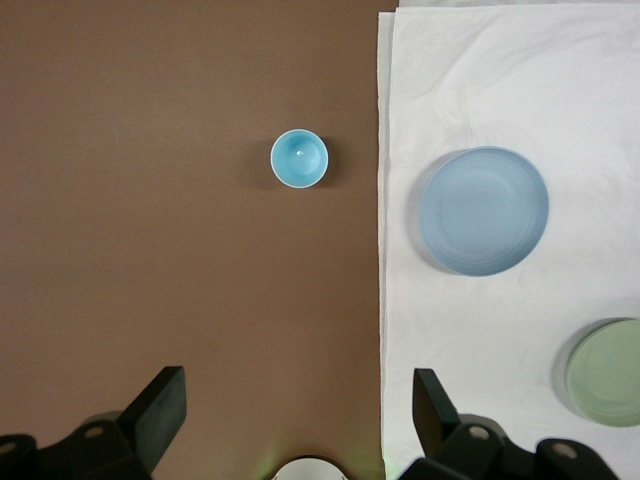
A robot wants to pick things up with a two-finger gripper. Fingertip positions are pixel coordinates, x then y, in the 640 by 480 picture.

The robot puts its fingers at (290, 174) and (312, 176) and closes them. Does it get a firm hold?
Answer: No

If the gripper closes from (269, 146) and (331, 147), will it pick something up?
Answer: Yes

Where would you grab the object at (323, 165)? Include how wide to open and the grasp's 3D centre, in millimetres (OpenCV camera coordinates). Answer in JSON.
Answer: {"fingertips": [[298, 190], [302, 127]], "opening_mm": 90, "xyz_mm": [-33, -123, 563]}

